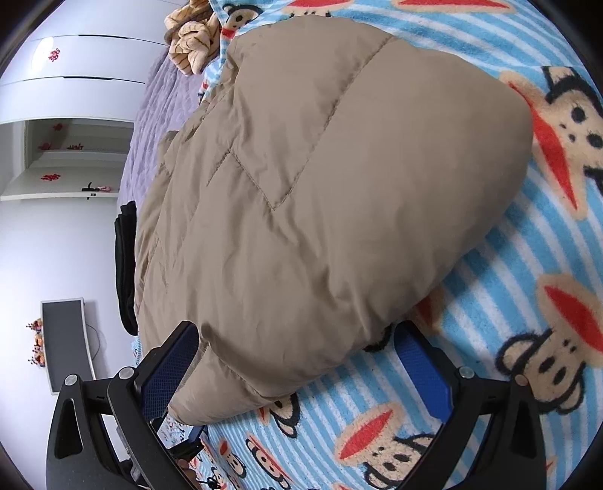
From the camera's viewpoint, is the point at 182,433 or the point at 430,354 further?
the point at 182,433

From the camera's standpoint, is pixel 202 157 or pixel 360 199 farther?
pixel 202 157

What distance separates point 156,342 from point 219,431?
0.21 meters

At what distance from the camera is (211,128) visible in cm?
12.6

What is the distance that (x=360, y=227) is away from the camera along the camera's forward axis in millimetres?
65

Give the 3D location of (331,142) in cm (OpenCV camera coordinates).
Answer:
(1.2, -3.9, 7.0)

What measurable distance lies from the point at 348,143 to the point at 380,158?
0.043 feet

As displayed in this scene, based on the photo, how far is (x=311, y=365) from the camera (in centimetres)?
8.8

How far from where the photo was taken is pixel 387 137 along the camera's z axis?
56 millimetres

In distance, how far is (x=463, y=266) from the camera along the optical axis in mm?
88

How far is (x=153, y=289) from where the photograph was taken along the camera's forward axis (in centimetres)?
18.9

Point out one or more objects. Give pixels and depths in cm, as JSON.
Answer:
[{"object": "dark garment", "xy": [126, 264], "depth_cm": 64.2}]

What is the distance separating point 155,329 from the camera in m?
0.18

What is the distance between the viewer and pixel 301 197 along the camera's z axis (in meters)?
0.08

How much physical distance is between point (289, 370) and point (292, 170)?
0.08 metres

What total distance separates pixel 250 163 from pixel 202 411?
0.618ft

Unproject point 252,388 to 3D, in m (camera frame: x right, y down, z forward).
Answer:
(-0.024, 0.074, 0.114)

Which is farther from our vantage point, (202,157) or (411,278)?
(202,157)
